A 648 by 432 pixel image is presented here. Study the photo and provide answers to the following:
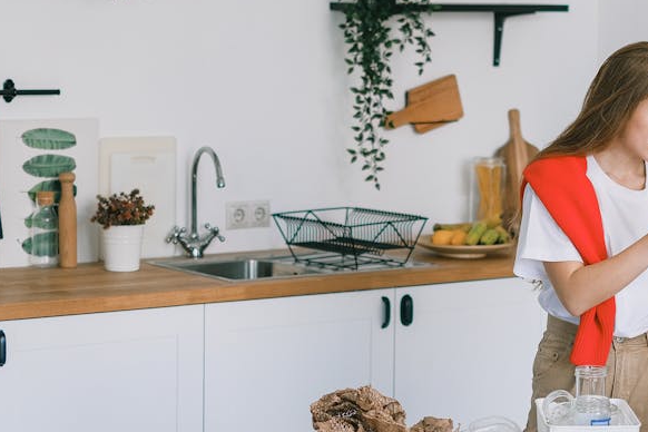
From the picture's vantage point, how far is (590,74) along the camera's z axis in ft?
16.3

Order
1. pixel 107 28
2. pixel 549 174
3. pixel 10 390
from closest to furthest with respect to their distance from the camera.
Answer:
pixel 549 174 < pixel 10 390 < pixel 107 28

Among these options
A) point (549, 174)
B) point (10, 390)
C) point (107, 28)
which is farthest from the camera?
point (107, 28)

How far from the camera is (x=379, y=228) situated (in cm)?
434

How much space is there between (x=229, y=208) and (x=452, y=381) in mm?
910

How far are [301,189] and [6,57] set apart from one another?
1.06m

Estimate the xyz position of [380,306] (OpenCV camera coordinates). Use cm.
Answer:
(17, 27, 399)

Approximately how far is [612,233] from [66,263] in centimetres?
184

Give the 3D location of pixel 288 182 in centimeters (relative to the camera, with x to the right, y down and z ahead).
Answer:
(-12, -11, 443)

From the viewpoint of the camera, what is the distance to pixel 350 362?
13.0ft

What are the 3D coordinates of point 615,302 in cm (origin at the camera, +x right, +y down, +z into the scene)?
(61, 18, 275)

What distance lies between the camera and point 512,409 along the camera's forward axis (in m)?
4.37

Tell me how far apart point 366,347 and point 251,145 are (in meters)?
0.81

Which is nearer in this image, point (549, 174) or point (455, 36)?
point (549, 174)

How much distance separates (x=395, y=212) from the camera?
4.60 m

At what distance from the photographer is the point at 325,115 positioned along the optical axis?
4.46 meters

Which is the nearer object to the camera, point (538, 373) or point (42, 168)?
point (538, 373)

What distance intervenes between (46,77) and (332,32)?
979mm

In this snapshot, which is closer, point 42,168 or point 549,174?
point 549,174

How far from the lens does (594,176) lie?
9.21ft

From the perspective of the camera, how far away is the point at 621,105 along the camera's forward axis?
2.73 metres

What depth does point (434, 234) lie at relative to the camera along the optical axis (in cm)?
434

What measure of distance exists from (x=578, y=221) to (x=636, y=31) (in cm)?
230
